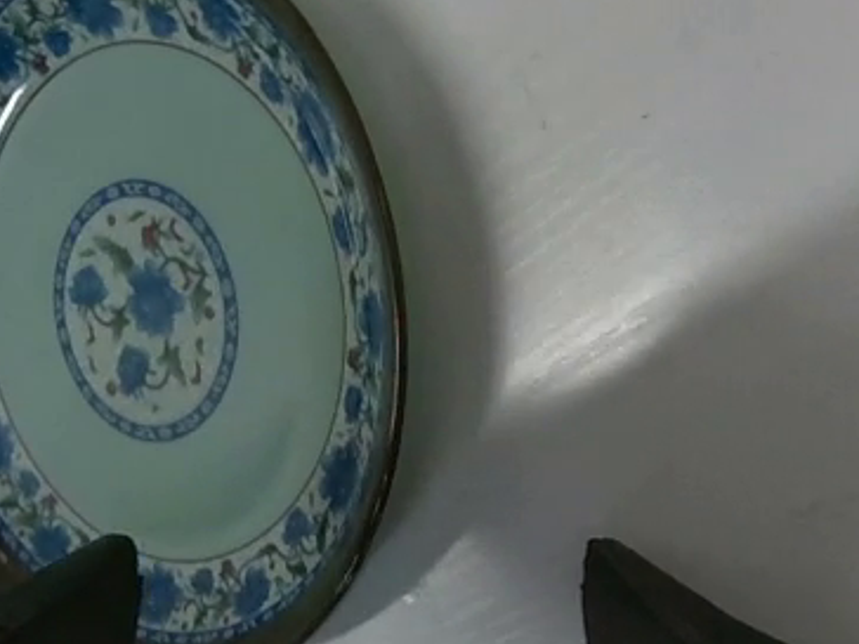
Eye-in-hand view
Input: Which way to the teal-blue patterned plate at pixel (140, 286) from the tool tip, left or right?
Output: I'd say left.
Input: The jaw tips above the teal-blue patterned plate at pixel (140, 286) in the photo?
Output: No.
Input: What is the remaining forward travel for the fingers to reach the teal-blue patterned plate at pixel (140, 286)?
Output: 6.4 cm ahead.
